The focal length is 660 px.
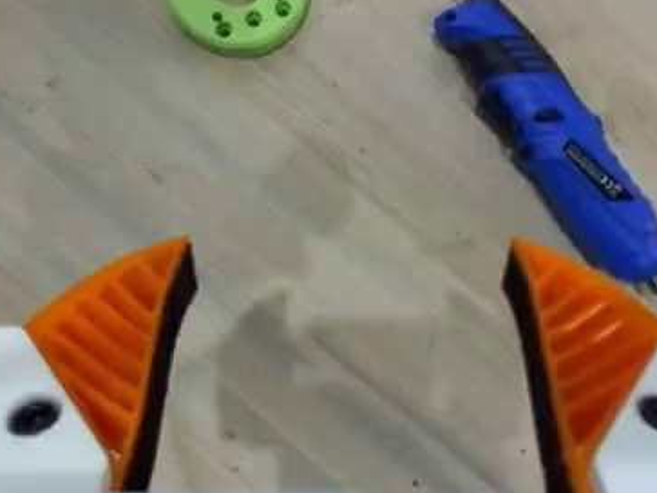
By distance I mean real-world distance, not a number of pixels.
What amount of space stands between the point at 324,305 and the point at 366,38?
173 millimetres

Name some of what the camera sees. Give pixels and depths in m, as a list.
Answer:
- screwdriver (554, 135): 0.388 m

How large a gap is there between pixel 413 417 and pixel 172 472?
0.150 metres

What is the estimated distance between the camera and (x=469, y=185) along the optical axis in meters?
0.423

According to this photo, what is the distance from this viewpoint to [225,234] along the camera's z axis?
1.353 feet

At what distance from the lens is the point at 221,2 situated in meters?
0.402

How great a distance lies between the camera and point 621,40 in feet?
1.428

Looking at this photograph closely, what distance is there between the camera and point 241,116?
0.418 meters

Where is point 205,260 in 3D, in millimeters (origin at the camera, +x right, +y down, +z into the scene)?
(-76, 8, 411)

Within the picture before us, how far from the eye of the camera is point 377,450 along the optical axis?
40.9cm

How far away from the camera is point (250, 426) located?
1.330ft

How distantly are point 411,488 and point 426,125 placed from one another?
22.7cm

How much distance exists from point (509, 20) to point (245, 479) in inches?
12.57

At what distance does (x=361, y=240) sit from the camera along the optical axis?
41.7 cm

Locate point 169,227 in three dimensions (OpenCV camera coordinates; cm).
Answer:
(-9.9, -1.2, 41.1)
